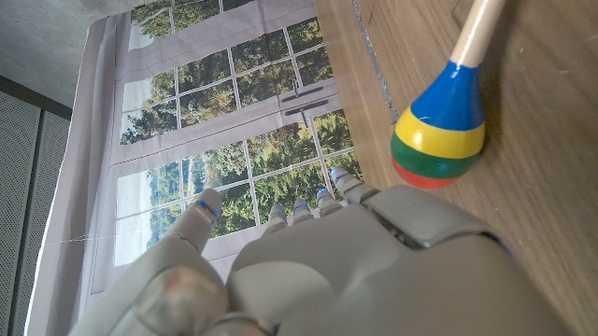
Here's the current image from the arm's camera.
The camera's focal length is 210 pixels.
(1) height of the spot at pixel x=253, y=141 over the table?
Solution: Around 10.4 inches.
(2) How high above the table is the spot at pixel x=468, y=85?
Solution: Around 0.9 inches.
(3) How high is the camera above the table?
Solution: Around 4.9 inches.
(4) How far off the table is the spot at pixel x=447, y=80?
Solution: Around 1.3 inches.
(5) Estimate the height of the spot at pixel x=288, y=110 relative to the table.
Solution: Around 5.9 inches.
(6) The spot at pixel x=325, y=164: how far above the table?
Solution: Around 3.2 inches.
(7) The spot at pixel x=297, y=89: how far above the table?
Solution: Around 4.3 inches.
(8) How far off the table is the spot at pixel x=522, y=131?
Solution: Around 0.0 inches.
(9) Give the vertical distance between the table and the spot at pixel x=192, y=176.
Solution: Around 17.7 inches.
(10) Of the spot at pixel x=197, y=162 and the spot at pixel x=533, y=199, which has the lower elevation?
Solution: The spot at pixel x=533, y=199.
